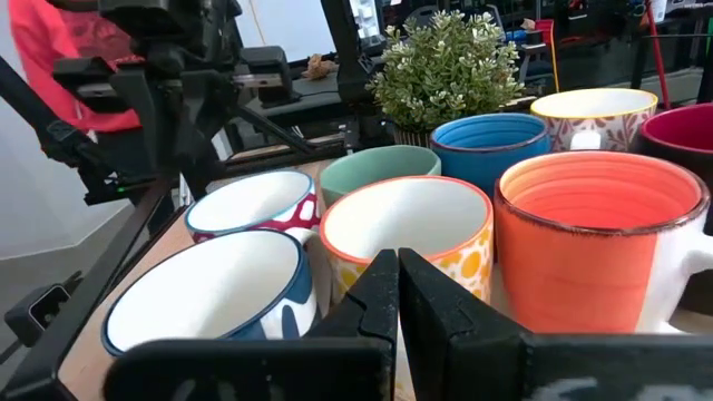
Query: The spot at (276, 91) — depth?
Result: Roughly 32.1 centimeters
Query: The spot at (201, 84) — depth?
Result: Roughly 28.1 centimeters
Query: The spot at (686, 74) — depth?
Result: Roughly 301.4 centimeters
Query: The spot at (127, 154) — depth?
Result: Roughly 86.8 centimeters
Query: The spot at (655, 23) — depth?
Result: Roughly 221.1 centimeters
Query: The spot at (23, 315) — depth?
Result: Roughly 34.9 centimeters
